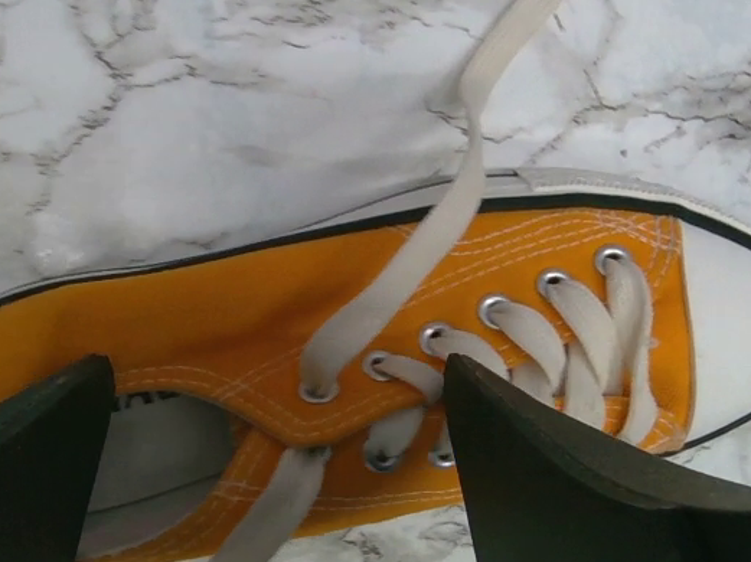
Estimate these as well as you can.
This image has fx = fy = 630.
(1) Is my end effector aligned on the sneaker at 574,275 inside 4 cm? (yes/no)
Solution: no
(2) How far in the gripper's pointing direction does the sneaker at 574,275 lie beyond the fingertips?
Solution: around 2.3 cm
